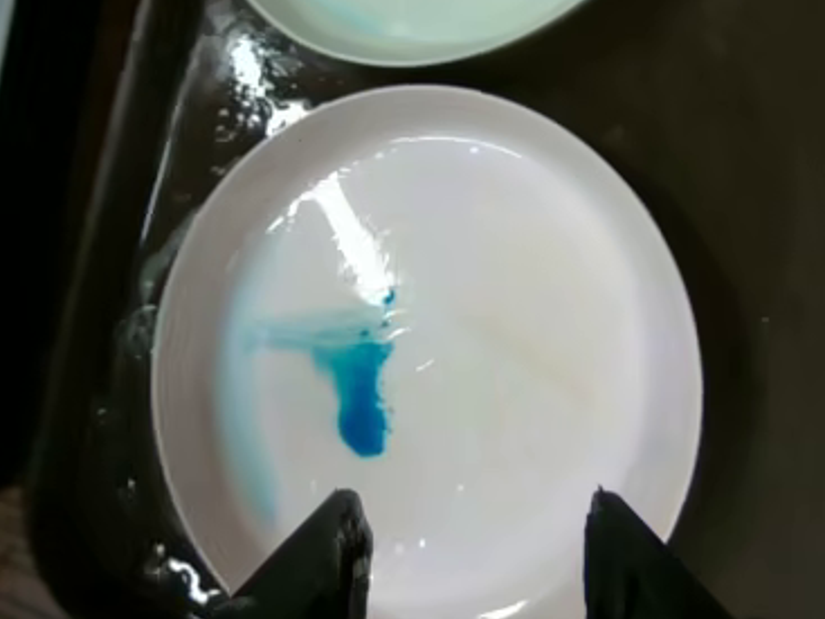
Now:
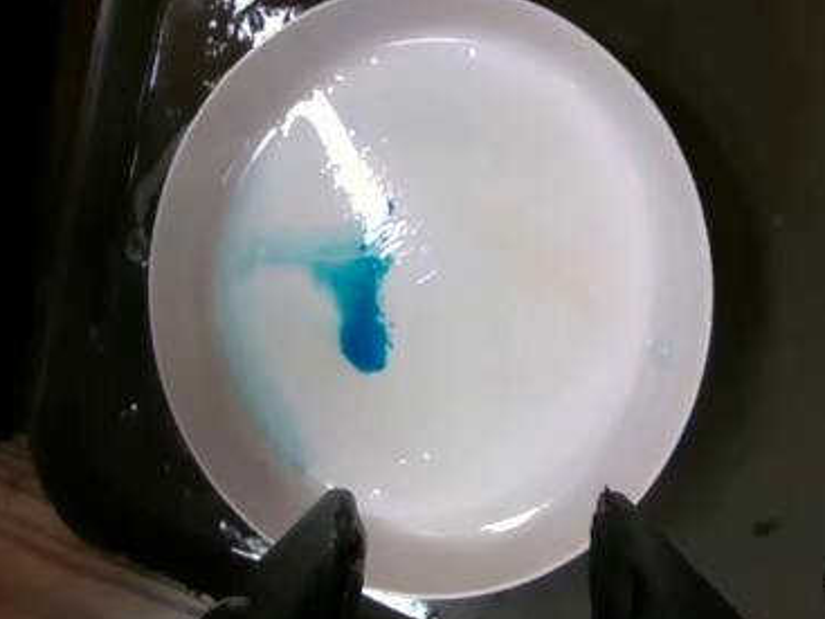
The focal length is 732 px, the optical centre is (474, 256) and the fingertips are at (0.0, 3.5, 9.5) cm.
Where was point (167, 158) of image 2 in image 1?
[178, 236]
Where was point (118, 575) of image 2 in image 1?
out of view
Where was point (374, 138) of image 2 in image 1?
[378, 229]
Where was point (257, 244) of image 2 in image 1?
[259, 325]
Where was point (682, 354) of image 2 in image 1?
[674, 448]
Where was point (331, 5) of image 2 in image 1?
[340, 104]
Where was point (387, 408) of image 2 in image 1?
[384, 493]
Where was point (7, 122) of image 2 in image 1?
[26, 190]
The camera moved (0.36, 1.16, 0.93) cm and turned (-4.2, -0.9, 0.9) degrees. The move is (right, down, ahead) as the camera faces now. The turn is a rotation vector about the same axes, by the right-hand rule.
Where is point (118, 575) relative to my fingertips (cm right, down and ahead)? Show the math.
Same point in image 1: out of view, so can't triangulate
Estimated depth ≈ 28.6 cm
Right of the camera ≈ -14.1 cm
Down from the camera ≈ 12.6 cm
From the fingertips = (right, down, depth) - fingertips = (-14.1, 12.6, 28.6) - (0.0, 3.5, 9.5) = (-14.1, 9.1, 19.1) cm
Between the fingers? no
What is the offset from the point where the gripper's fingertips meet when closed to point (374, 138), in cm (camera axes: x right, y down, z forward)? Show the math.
Same point in image 1: (378, 229)
Lens distortion: small
Corrected for the turn = (378, 229) rotated by (4.2, 0.9, -0.9) degrees = (388, 177)
Disparity in y = 177 - 138 = 39 px
Pixels from centre = 177 - 256 = -79 px
Depth = (focal length * move down - pixels from centre * move ahead) / disparity = (732 * 1.16 - (-79) * 0.93) / 39 = (849.12 - (-73.47)) / 39 = 922.59 / 39 = 23.7 cm
Right of the camera = (x - centre x) * depth / focal length = (374 - 474) * 23.7 / 732 = -3.2 cm
Down from the camera = (y - centre y) * depth / focal length = (138 - 256) * 23.7 / 732 = -3.8 cm
From the fingertips = (right, down, depth) - fingertips = (-3.2, -3.8, 23.7) - (0.0, 3.5, 9.5) = (-3.2, -7.3, 14.2) cm
Between the fingers? no
